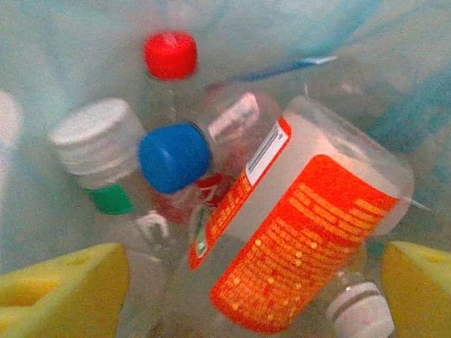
Question: If a laser pointer held at the blue liner near [386, 2] put its dot on the blue cap near [173, 157], in which direction across the image was it shining, left or right?
Answer: Left

Question: For the shortest reach from an image edge to the blue liner near [386, 2], should the arm enter from the left or right edge?
Answer: Right

Question: A graduated filter darkens the photo progressively toward its top edge. Which of the blue liner near [386, 2] or the white cap near [97, 135] gets darkened more?
Answer: The blue liner

Question: Suppose a robot labels objects in order along a horizontal pass, and the orange-labelled bottle near [309, 243] gets an earlier label than the blue cap near [173, 157]. Did it start at the right or left?
Answer: Right

Question: Would the blue liner near [386, 2] take up more of the picture if it were relocated to the orange-labelled bottle near [309, 243]'s position?
Answer: Yes

Question: Turn this picture upside down. Is the white cap near [97, 135] then on the right or left of the orange-labelled bottle near [309, 243]?
Answer: Right

